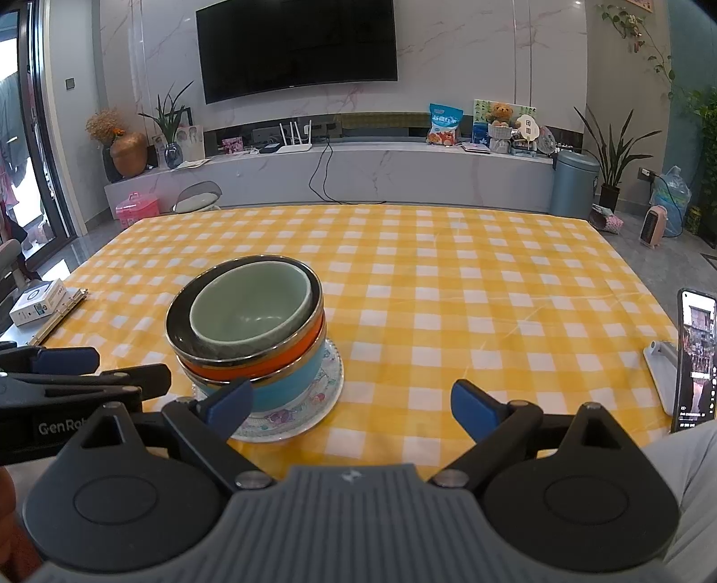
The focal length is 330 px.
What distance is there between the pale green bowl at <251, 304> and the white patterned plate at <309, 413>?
0.1m
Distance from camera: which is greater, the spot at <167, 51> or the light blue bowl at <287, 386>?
the spot at <167, 51>
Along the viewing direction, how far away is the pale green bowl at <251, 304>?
0.3m
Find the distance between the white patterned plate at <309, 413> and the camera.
0.3m
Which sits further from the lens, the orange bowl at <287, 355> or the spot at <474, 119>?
the spot at <474, 119>
